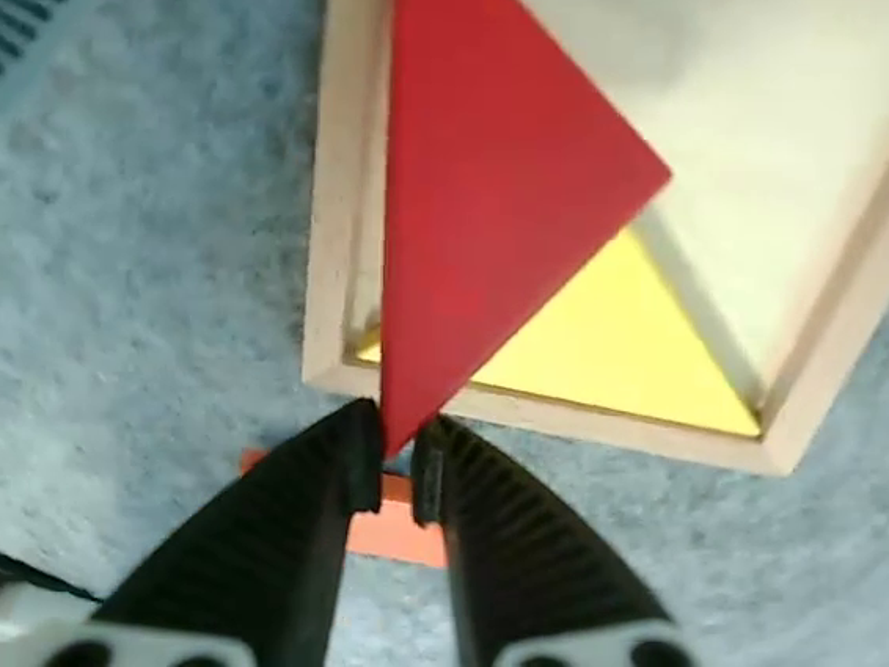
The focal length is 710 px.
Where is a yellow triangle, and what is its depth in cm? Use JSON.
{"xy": [611, 344], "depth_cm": 16.7}
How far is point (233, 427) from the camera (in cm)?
19.6
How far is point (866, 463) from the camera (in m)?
0.179
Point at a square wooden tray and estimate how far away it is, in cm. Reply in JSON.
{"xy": [842, 294], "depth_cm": 15.5}
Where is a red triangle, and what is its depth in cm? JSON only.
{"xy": [517, 171], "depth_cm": 11.1}
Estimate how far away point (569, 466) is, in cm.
19.1
